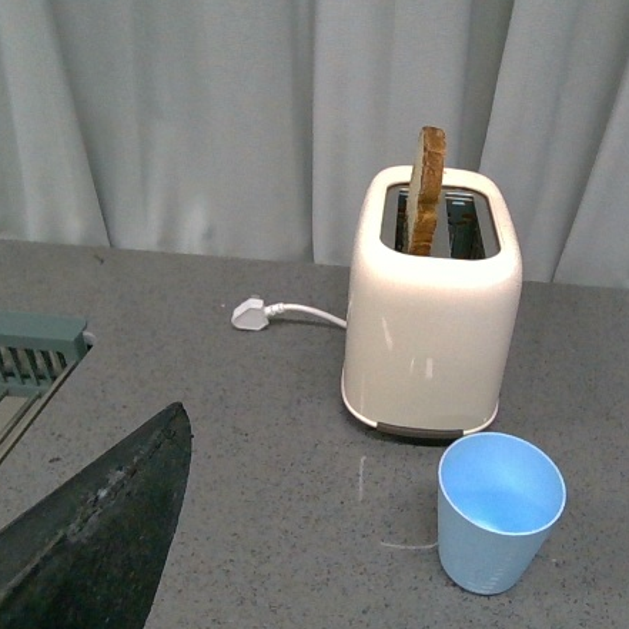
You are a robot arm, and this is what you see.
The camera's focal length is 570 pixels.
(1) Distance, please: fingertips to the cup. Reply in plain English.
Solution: Looks like 31.2 cm.
